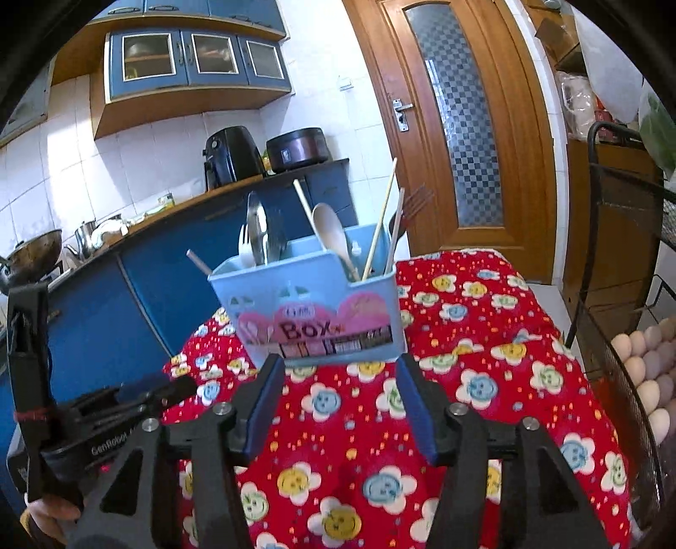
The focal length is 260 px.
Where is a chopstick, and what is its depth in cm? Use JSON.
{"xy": [198, 264], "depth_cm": 24.1}
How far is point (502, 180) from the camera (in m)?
1.011
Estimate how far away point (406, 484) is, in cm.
14.7
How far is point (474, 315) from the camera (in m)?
0.300
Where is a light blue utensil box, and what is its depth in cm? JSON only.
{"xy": [299, 307], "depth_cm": 24.4}
